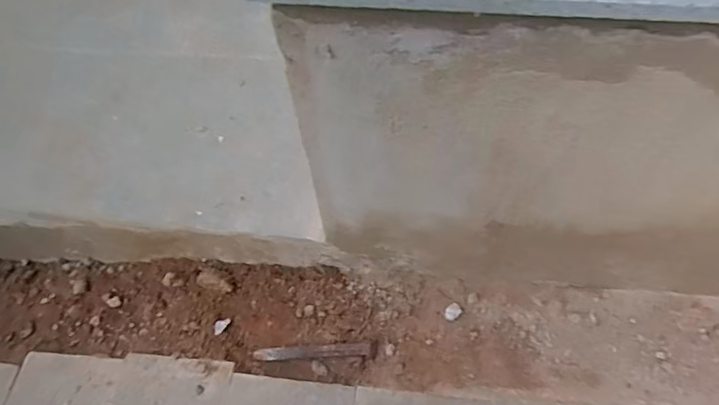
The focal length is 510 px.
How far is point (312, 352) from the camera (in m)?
0.616
